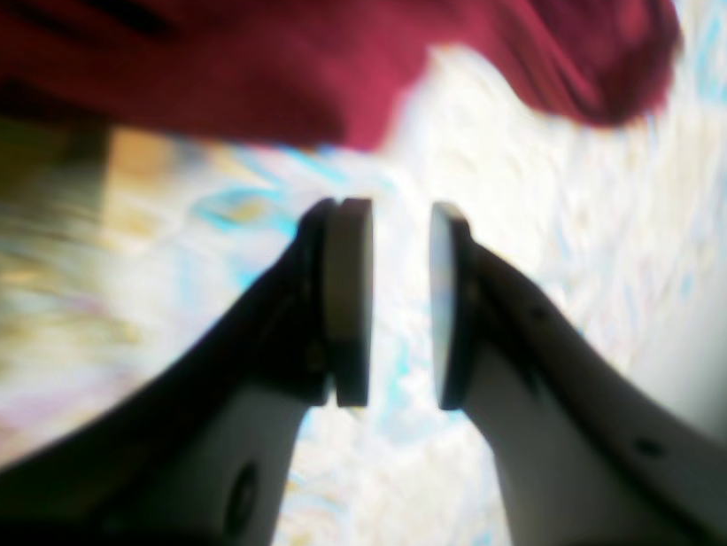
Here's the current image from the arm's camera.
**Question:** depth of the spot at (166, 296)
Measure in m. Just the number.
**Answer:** 0.144

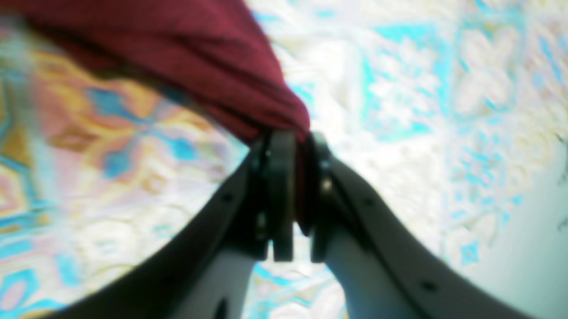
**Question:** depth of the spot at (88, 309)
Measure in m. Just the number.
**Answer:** 0.049

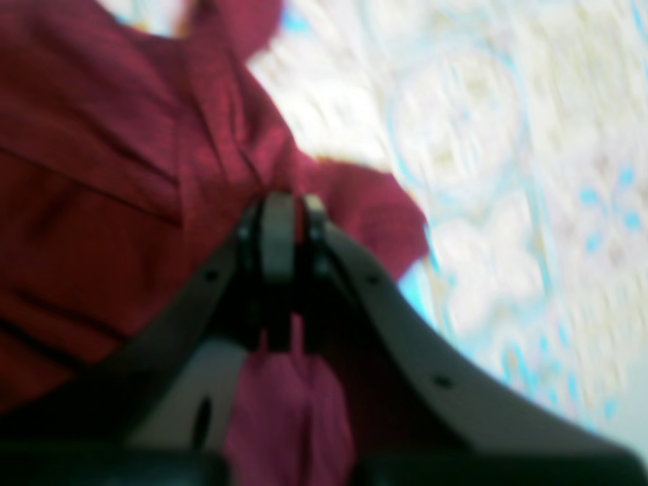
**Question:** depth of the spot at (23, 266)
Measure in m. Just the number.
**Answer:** 0.138

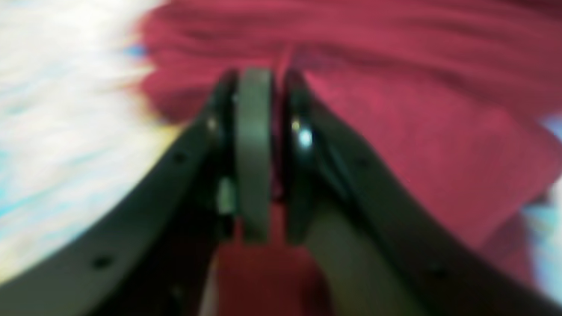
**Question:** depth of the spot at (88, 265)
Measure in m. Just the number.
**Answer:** 0.056

